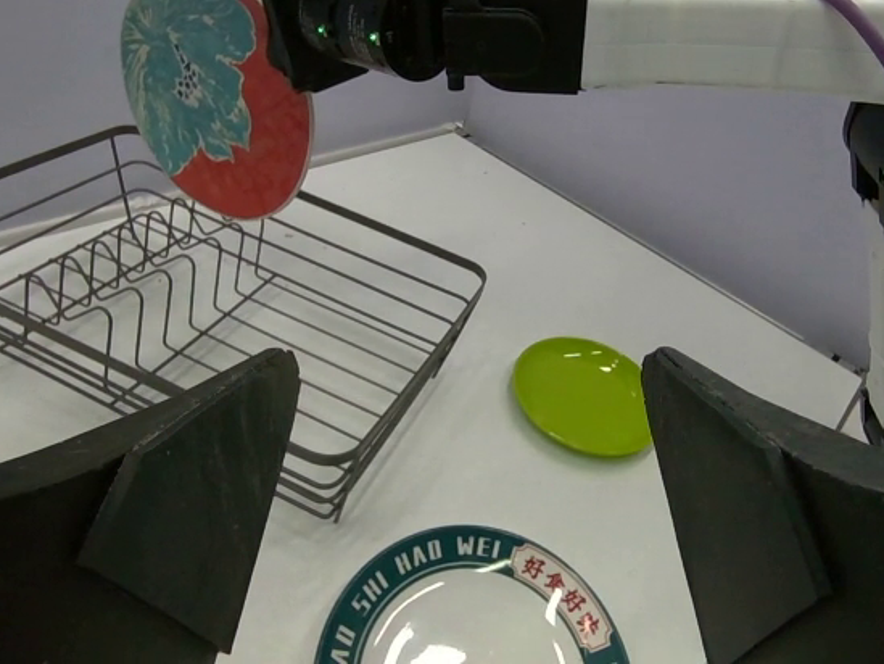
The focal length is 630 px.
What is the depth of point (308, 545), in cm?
44.6
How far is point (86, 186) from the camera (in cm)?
67.1
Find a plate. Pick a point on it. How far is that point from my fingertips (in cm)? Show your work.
Where the fingertips would meet: at (469, 355), depth ≈ 14.9 cm
Plate: at (454, 595), depth ≈ 44.0 cm
Ahead = object depth − fingertip depth = 44.0 − 14.9 = 29.1 cm
Right of the fingertips ≈ -2.2 cm
Down from the fingertips ≈ 20.1 cm
Straight-line distance = √(ahead² + right² + down²) = √(29.1² + (-2.2)² + 20.1²) = 35.4 cm
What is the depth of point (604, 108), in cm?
93.7
